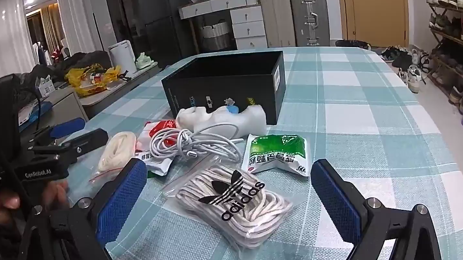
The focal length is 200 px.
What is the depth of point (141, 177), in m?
0.097
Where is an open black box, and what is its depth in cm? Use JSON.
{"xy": [229, 82], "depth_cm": 26.4}
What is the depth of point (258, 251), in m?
0.125
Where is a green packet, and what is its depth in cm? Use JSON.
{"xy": [278, 153], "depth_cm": 19.6}
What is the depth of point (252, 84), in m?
0.255
